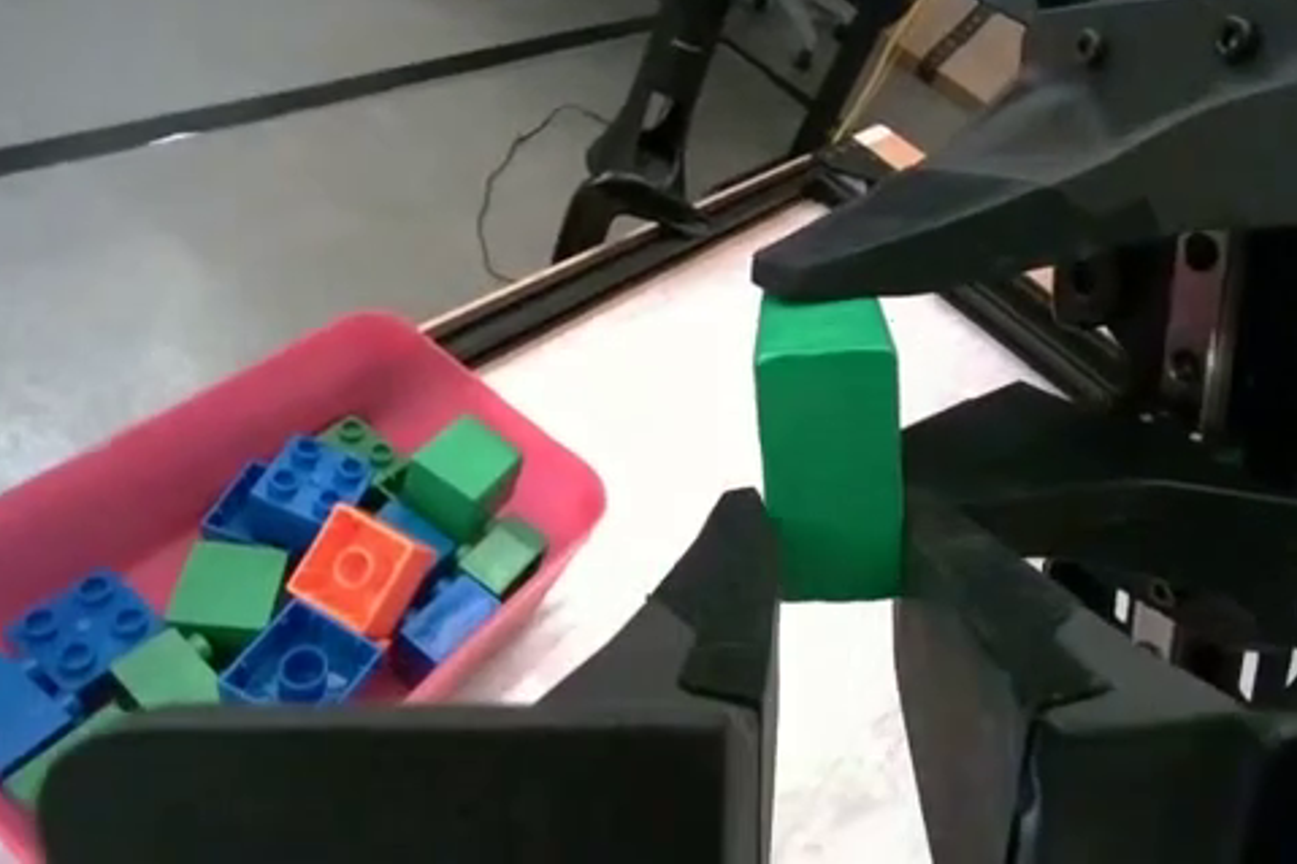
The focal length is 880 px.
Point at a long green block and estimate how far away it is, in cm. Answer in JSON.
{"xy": [234, 575], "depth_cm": 28.1}
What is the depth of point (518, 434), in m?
0.334
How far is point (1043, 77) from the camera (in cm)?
14.4
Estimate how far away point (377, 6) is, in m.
2.170
